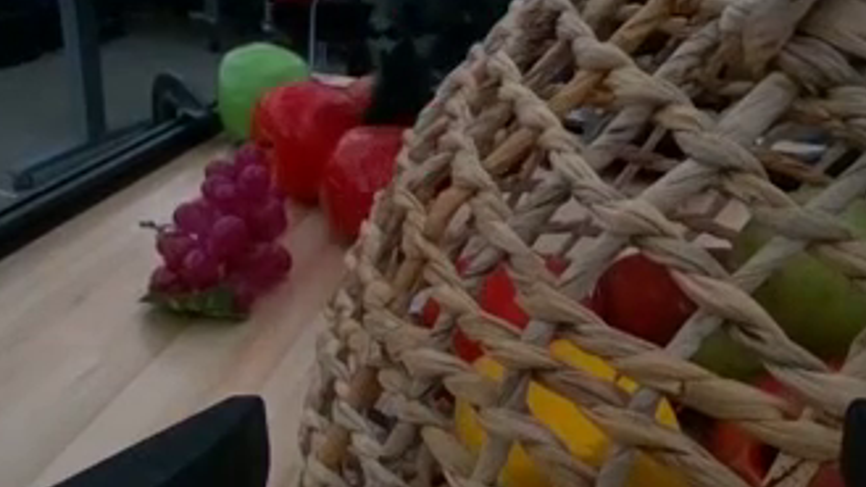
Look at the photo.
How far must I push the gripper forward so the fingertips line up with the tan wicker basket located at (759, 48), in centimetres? Roughly 5 centimetres.
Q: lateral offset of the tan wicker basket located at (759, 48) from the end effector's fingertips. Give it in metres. 0.03 metres right, approximately.
